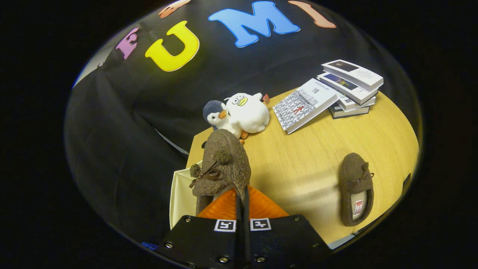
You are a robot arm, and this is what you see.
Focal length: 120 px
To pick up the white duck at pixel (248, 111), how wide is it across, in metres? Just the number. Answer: 0.148
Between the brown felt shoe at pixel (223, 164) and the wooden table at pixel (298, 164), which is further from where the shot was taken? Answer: wooden table
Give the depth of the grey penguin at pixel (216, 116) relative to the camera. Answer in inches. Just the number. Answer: 16.9
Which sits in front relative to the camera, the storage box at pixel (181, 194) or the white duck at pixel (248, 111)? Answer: storage box
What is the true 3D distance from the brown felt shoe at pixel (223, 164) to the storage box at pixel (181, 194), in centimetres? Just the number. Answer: 30.8
